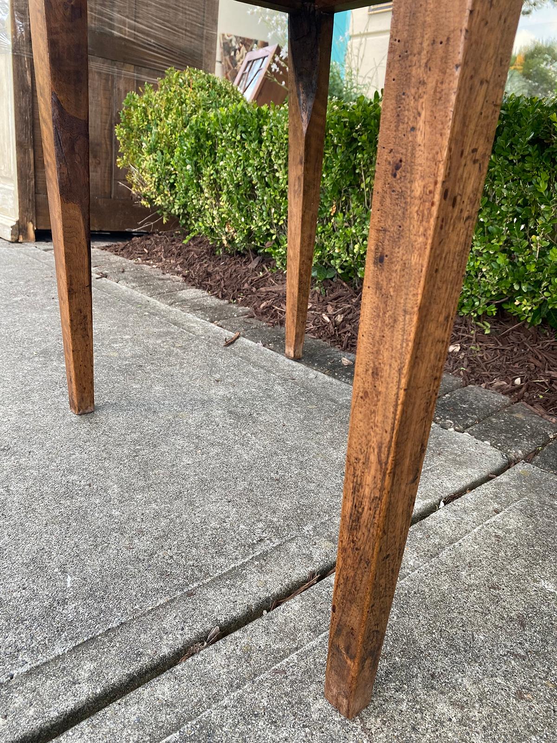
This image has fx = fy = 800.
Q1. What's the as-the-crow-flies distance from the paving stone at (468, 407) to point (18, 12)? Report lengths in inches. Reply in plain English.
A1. Between the paving stone at (468, 407) and point (18, 12), the distance is 48.7 inches.

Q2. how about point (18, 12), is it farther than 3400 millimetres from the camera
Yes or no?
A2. No

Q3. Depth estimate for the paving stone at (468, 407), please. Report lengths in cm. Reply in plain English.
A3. From the lens, the paving stone at (468, 407) is about 116.6 centimetres away.

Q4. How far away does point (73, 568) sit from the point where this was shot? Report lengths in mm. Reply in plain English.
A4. In this image, the depth of point (73, 568) is roughly 917 millimetres.

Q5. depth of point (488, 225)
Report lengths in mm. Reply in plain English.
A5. The camera is separated from point (488, 225) by 1240 millimetres.

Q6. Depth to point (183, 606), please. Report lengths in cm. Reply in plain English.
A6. Point (183, 606) lies at roughly 89.4 centimetres from the camera.

